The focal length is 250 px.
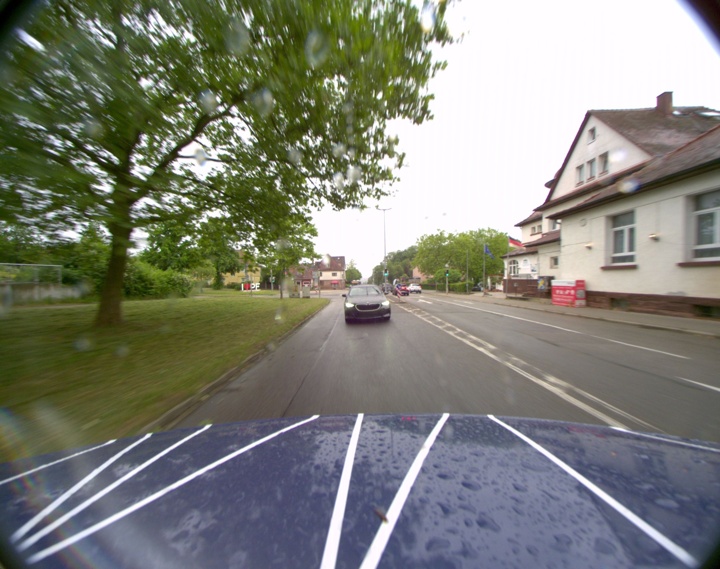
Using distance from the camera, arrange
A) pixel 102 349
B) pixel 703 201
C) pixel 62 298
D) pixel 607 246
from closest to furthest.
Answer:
pixel 102 349 < pixel 703 201 < pixel 607 246 < pixel 62 298

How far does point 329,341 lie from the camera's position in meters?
7.61

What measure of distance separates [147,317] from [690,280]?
2011 cm

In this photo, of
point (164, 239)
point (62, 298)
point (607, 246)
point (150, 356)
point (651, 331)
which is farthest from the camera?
point (164, 239)

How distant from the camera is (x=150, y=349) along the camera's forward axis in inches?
235

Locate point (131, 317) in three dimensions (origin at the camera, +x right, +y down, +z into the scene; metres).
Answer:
(-8.77, 1.14, 9.65)

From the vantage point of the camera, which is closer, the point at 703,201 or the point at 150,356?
the point at 150,356

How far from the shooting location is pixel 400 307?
15629mm

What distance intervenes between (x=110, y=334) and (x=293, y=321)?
5466mm

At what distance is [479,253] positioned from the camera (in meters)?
45.6

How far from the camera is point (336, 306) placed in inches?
765

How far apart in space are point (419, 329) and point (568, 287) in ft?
35.1

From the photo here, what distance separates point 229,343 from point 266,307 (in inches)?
350

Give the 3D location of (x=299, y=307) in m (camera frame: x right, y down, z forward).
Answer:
(-4.18, 1.32, 16.92)

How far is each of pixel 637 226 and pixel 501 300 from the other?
392 inches

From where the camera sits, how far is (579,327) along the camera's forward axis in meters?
8.56

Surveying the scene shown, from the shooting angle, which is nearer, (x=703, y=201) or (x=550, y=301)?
(x=703, y=201)

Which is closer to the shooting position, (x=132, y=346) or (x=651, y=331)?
(x=132, y=346)

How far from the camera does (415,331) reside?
325 inches

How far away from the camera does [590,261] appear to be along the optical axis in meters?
13.1

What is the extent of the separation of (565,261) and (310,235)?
61.5 feet

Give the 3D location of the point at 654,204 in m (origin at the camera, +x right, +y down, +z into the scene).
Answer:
(11.65, -3.29, 10.04)

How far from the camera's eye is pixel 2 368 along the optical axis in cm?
435
